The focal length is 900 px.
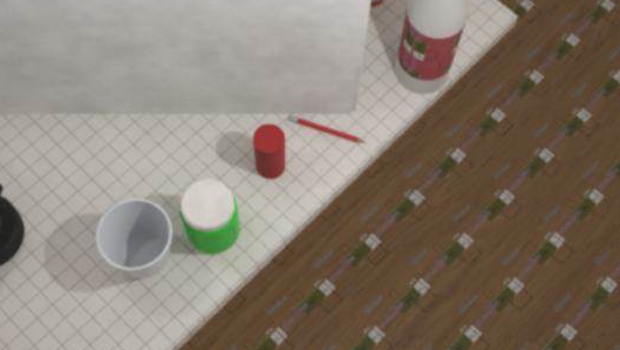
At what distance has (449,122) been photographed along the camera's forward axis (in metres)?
2.243

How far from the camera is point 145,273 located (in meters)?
1.100

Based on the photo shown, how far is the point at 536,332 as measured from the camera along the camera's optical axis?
2.043 m

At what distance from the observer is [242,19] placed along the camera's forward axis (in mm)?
1008

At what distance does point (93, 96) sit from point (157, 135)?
9.9cm

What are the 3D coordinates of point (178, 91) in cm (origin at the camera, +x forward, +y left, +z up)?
(116.6, 17.0, 10.9)

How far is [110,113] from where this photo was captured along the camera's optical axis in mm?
1224

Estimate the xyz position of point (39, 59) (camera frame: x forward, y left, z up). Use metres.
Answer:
(1.087, 0.326, 0.139)

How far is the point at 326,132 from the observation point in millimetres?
1215

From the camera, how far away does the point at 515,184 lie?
7.158 ft

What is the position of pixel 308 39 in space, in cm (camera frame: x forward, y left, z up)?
(104.9, 0.1, 15.9)

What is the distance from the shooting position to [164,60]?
109.2 cm

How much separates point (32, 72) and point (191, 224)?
0.918 feet

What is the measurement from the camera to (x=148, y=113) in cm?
122.5
